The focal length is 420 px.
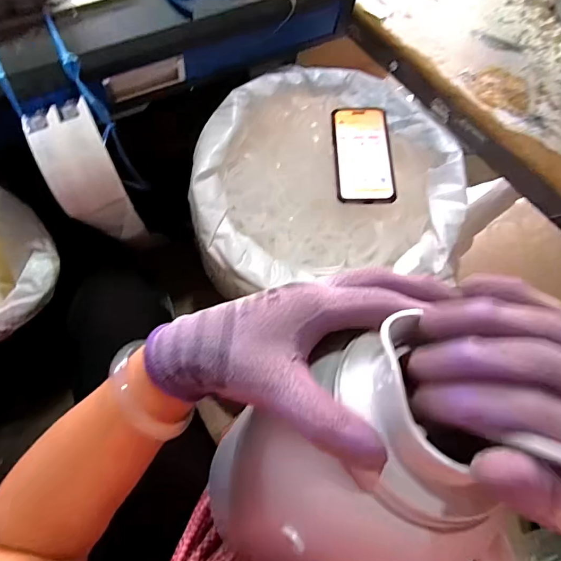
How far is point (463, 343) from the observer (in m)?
0.208

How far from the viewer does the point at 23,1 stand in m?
0.413

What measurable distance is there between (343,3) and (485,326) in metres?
0.545

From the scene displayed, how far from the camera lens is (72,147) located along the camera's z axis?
0.414m

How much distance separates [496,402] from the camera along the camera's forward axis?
0.643 feet

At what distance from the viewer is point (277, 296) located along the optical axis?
0.810 feet

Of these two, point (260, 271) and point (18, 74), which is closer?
point (18, 74)

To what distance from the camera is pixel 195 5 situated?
0.470 m

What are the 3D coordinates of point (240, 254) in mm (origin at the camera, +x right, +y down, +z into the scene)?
(-57, -39, 573)

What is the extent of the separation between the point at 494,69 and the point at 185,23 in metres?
0.432

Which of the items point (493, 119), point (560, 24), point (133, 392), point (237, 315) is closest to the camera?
point (237, 315)

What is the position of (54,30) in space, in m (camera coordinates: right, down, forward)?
(-0.263, -0.290, 0.431)

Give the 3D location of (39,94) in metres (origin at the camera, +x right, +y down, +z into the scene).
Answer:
(-0.287, -0.220, 0.447)

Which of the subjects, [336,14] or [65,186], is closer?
[65,186]

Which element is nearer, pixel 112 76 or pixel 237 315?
pixel 237 315

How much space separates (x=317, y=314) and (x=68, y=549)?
9.44 inches

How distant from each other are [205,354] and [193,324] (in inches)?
0.93

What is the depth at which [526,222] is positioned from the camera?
840 millimetres

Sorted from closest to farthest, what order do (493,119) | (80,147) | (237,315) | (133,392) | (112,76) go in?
(237,315) → (133,392) → (80,147) → (112,76) → (493,119)

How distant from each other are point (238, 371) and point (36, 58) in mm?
452

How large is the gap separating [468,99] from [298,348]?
0.490m

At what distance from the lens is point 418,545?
0.227 meters

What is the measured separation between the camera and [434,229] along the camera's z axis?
58.1cm
